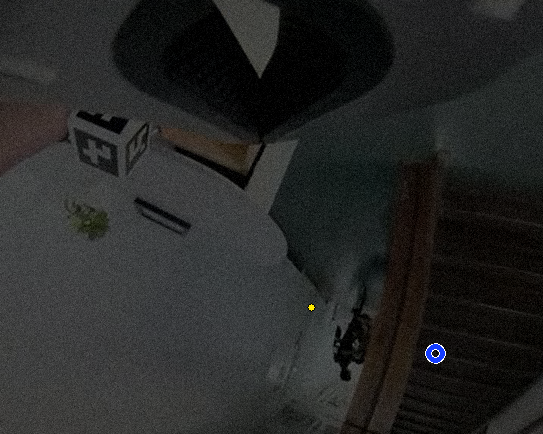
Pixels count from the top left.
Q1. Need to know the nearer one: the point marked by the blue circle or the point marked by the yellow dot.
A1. The point marked by the blue circle

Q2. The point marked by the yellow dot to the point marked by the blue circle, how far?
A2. Approx. 260 cm

